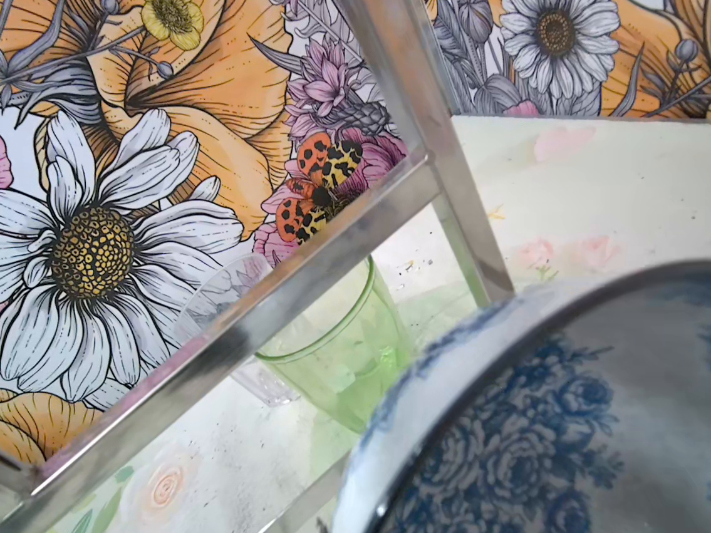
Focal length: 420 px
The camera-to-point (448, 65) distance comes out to 0.567 metres.
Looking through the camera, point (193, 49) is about 0.479 metres away.
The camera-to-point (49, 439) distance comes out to 0.511 metres.
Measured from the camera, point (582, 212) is 0.308 metres away.
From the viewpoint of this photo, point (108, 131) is 0.464 metres away.
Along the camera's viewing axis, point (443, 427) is 0.062 metres out.
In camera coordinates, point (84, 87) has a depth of 0.447 metres.
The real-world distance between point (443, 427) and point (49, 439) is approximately 0.632 metres.
